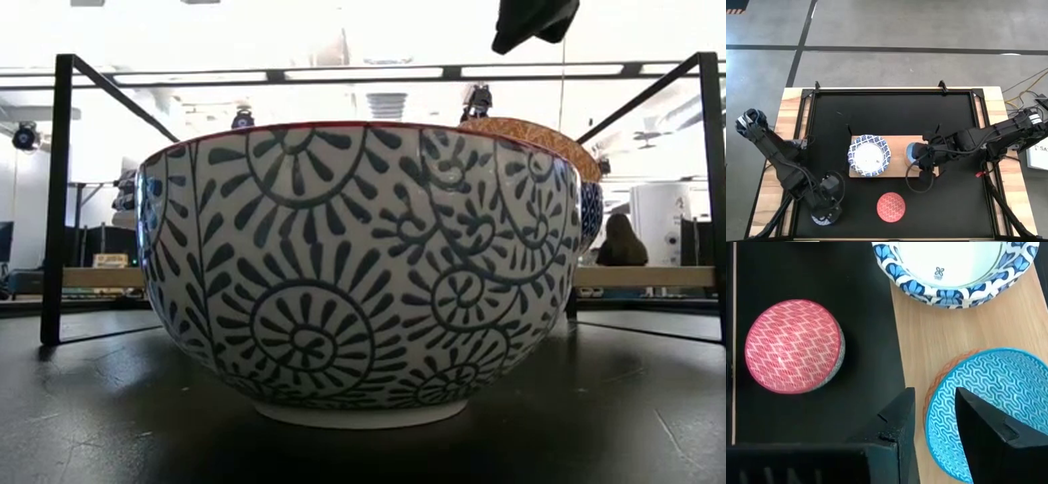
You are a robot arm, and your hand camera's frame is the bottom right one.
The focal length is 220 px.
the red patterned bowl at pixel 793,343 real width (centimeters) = 12.0
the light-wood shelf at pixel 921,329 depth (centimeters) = 27.4
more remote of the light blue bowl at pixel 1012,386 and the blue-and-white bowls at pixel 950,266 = blue-and-white bowls
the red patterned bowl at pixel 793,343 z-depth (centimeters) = 31.4
